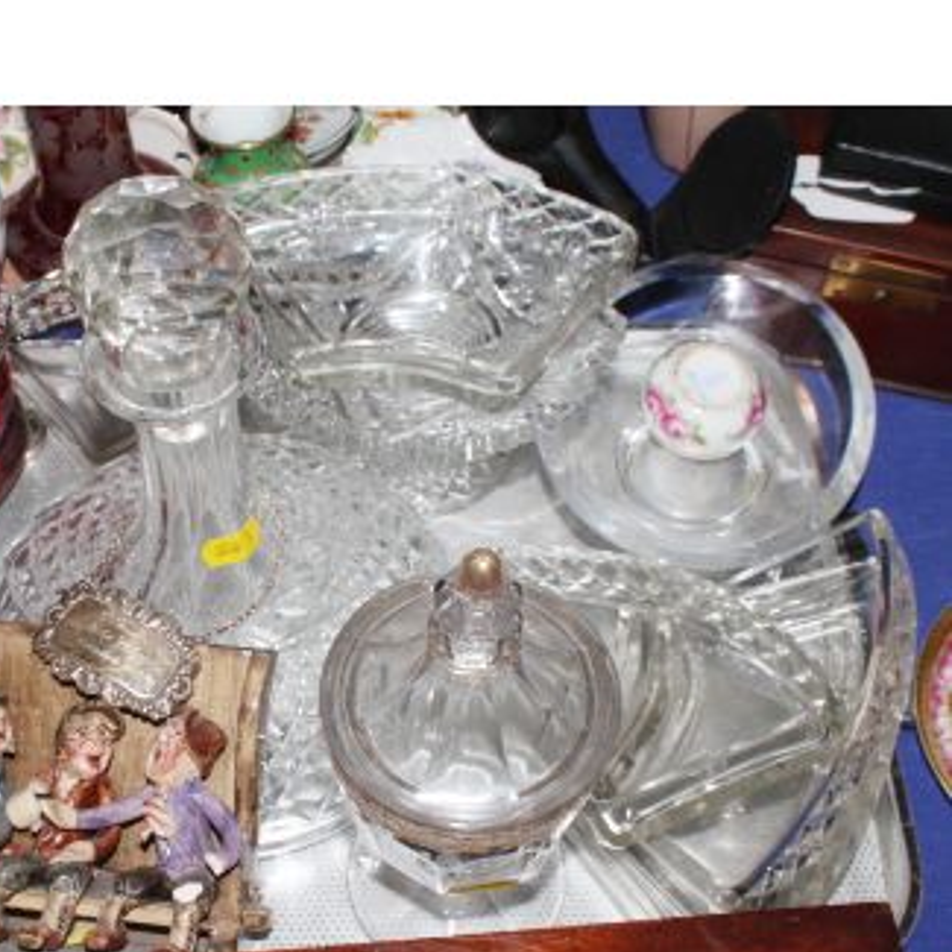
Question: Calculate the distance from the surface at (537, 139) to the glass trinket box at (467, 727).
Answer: Around 325 millimeters.

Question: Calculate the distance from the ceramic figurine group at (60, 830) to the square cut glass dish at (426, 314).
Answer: Around 259 millimeters.

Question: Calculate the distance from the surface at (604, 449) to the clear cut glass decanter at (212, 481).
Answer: Around 177 millimeters.

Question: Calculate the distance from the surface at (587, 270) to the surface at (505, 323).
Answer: Around 38 millimeters.

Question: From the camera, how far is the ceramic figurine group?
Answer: Around 832 millimeters.

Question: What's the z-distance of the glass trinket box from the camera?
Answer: Around 818 millimeters.

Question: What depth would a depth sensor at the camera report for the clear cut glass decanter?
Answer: Around 875 millimeters.

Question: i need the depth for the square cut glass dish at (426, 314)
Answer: Around 974 millimeters.

